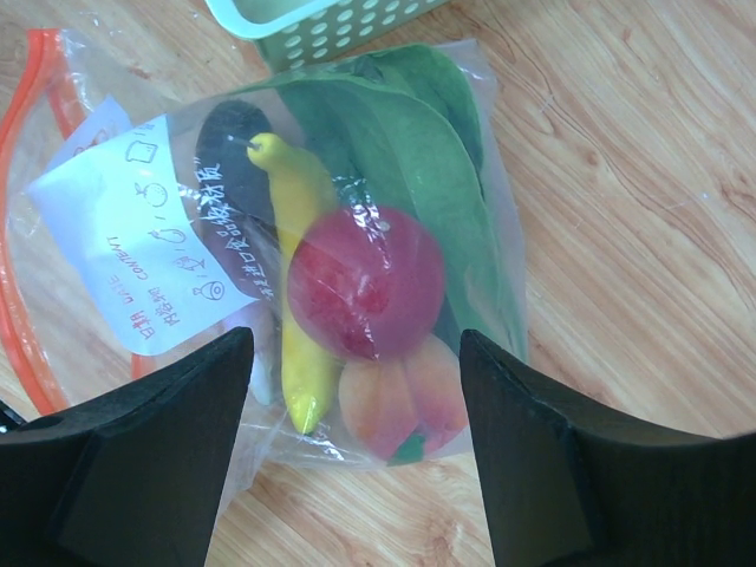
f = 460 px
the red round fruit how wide Maybe 72 mm.
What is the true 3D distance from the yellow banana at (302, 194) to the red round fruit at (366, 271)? It comes to 46 mm.
